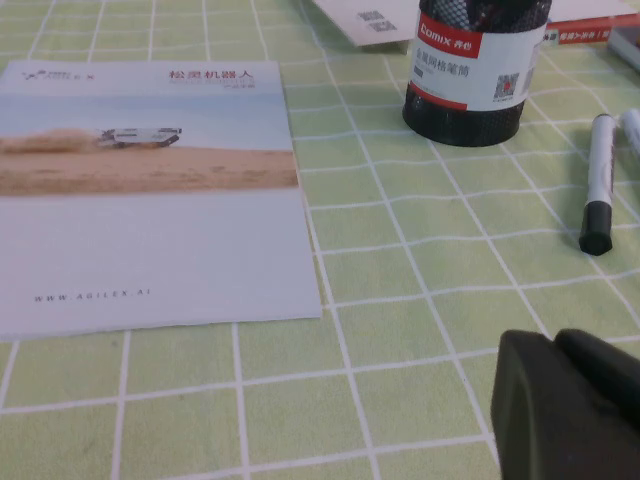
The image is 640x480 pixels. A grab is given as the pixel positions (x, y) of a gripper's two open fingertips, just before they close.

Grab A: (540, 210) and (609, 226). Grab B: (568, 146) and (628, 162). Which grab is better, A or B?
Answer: B

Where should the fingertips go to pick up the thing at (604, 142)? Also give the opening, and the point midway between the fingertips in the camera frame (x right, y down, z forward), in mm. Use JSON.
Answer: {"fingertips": [[566, 174], [629, 188]], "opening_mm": 36, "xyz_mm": [174, -42, 376]}

